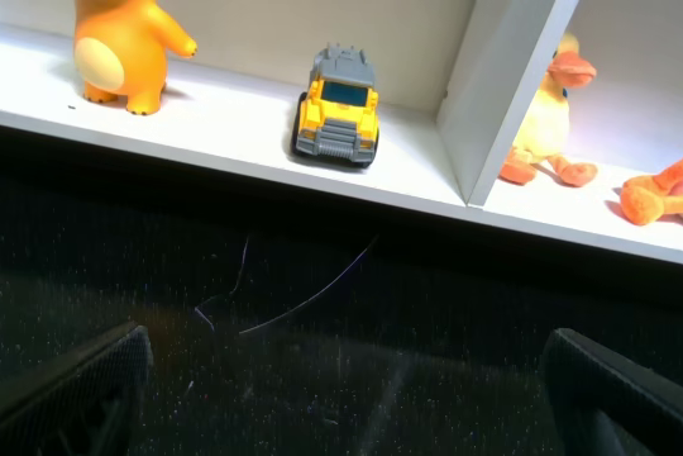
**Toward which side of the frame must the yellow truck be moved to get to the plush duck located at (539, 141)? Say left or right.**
right

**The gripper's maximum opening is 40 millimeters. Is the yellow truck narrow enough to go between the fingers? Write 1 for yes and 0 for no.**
0

